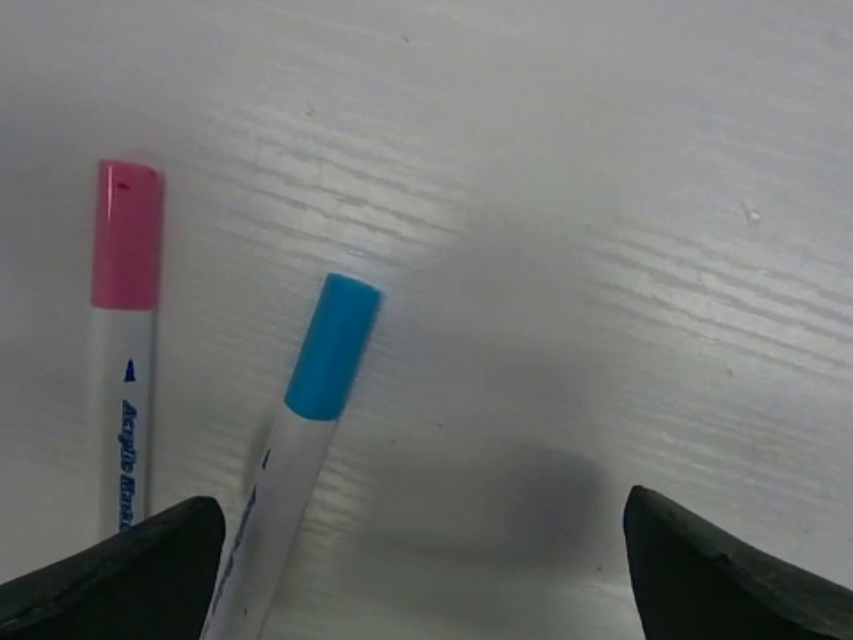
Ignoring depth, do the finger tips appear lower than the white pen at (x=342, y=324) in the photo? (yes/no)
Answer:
Yes.
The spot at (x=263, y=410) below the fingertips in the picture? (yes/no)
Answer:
No.
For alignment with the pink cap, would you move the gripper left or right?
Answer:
left
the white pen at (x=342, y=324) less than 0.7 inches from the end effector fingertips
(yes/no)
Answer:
No.
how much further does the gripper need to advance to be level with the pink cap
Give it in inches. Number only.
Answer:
1.8
